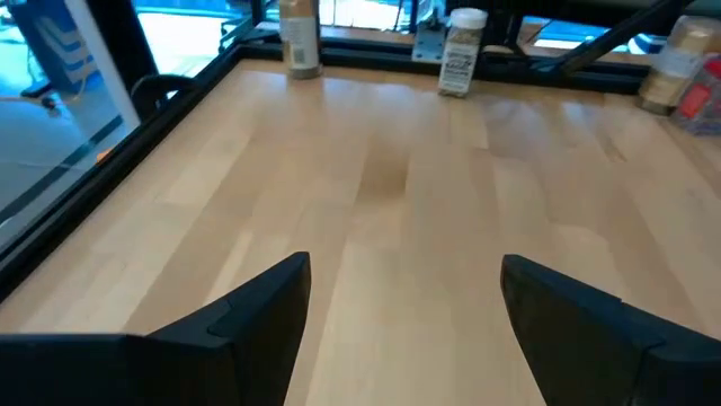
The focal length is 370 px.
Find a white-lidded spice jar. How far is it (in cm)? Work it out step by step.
Location: (469, 18)
Endpoints: (444, 47), (476, 55)
Apparent size = sqrt((476 - 444)^2 + (55 - 47)^2) = 33 px
Physical size: about 4.3 cm
Depth = focal length * physical size / apparent size = 370 * 4.3 / 33 = 48.2 cm
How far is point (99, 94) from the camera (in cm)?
231.7
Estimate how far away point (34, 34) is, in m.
2.11
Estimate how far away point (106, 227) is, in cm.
32.7
